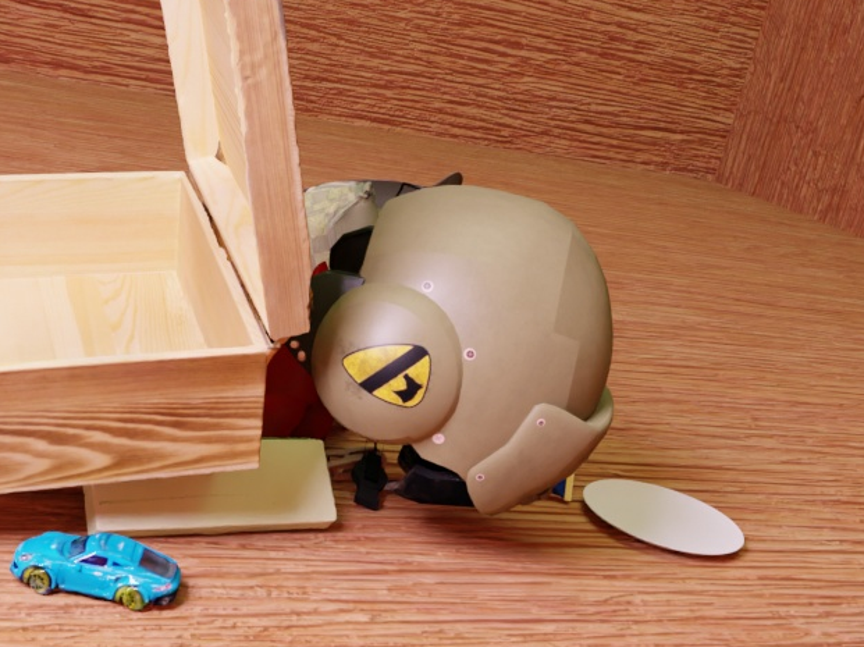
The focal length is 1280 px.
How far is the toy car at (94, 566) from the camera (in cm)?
79.3
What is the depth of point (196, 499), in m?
0.886
